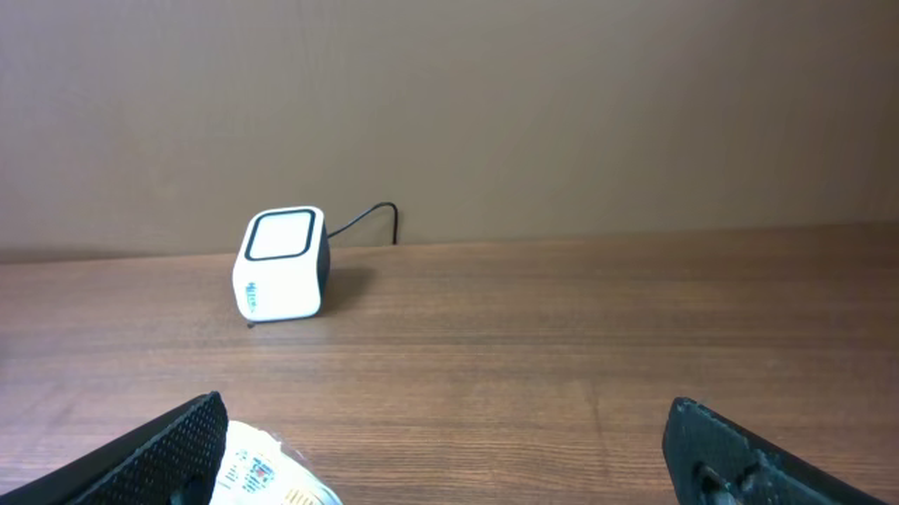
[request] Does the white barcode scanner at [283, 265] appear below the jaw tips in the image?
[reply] nope
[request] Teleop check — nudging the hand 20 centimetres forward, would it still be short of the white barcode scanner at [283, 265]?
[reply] yep
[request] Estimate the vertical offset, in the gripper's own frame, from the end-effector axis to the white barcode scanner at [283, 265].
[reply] down: 13.9 centimetres
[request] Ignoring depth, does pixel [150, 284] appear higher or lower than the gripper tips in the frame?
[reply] higher
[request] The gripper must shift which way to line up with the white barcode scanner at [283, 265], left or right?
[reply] left
